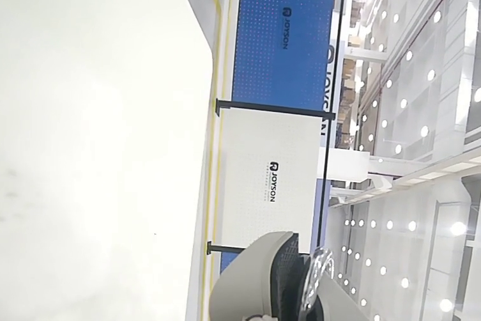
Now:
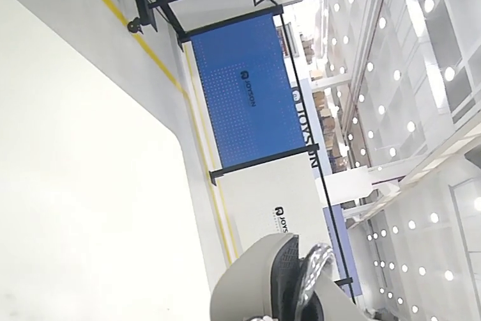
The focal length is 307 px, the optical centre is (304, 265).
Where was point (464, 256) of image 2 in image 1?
[424, 270]
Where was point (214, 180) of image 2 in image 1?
[218, 110]
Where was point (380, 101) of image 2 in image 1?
[405, 94]
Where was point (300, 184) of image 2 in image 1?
[302, 147]
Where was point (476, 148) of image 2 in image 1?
[474, 175]
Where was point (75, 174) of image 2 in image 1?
[109, 59]
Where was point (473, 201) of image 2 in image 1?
[452, 223]
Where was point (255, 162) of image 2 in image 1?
[266, 108]
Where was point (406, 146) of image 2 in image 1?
[413, 148]
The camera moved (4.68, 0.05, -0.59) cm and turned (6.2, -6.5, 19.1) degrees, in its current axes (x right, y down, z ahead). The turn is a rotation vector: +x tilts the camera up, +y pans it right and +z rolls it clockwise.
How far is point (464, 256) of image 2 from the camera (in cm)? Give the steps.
Match in image 1: (424, 270)
Lens distortion: small
Corrected for the turn = (424, 270) rotated by (-6.2, 6.5, -19.1) degrees = (466, 256)
Shift in x = 466 - 464 = 2 px, too small to triangulate
Depth: about 868.2 cm
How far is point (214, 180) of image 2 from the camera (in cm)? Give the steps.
Match in image 1: (218, 110)
Lens distortion: small
Corrected for the turn = (218, 110) rotated by (-6.2, 6.5, -19.1) degrees = (220, 181)
Shift in x = 220 - 214 = 6 px, too small to triangulate
Depth: about 334.3 cm
